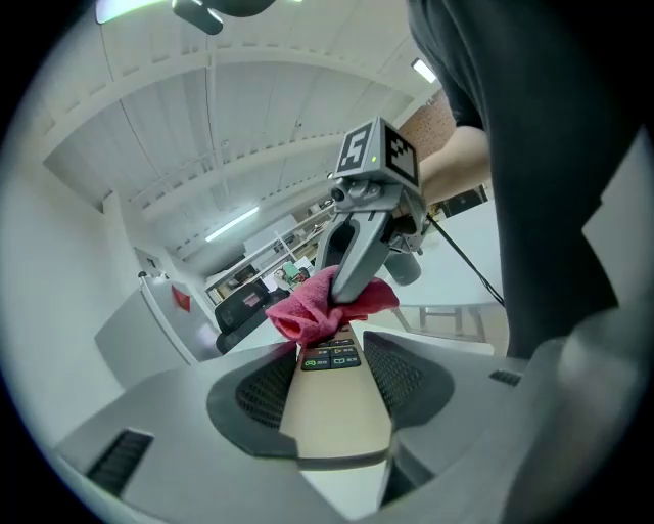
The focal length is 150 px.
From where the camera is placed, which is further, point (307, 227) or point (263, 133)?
point (307, 227)

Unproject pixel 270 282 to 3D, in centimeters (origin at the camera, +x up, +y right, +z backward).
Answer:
(-39.4, -99.0, -249.1)

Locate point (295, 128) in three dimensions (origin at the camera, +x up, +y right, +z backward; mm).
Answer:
(2105, -532, -2006)

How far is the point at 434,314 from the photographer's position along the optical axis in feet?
1.468

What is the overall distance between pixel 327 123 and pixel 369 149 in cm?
326.9

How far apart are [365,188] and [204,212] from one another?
3110mm

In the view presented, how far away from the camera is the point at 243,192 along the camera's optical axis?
8.584 feet

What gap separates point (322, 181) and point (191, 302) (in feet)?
15.076

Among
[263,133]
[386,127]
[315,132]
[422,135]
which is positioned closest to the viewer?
[386,127]

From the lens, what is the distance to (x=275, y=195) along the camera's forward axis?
3533 mm

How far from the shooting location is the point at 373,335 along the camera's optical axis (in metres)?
0.095

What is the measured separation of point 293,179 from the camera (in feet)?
11.560

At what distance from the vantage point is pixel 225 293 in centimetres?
252.3

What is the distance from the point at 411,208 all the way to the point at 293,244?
3689 millimetres

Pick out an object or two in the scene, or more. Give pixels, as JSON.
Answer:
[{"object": "remote control", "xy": [337, 421]}]

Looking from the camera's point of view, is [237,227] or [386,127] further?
[237,227]

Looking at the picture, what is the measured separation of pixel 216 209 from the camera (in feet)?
7.854

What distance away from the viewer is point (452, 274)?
0.495 meters
